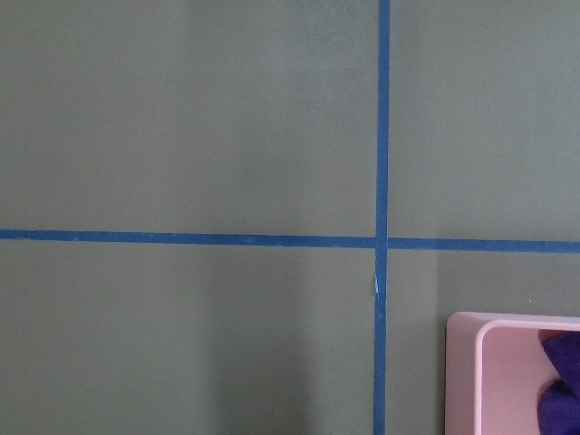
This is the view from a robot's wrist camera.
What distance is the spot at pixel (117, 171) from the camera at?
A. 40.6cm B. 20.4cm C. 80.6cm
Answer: A. 40.6cm
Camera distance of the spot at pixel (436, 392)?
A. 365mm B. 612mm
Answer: A. 365mm
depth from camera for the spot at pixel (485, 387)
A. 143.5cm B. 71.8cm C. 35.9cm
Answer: C. 35.9cm
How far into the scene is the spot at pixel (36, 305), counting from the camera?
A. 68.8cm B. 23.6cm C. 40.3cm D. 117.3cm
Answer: C. 40.3cm
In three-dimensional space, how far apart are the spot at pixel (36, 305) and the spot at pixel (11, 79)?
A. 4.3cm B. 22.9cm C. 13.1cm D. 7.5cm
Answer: B. 22.9cm
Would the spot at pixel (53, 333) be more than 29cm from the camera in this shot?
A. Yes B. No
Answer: A. Yes
